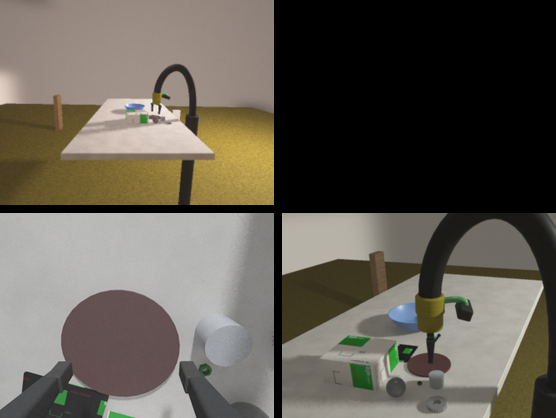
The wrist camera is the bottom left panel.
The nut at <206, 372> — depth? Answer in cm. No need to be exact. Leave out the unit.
15
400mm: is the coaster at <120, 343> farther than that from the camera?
no
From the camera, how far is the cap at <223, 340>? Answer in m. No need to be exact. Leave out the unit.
0.12
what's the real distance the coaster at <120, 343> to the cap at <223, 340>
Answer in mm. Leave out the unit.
79
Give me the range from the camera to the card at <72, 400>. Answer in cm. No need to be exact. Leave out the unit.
17
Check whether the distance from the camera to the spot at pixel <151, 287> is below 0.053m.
no
